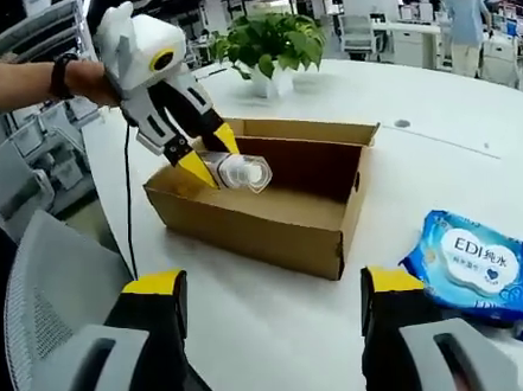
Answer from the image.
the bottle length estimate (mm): 63
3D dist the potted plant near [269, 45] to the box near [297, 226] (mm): 621
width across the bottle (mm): 33
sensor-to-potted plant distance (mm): 694
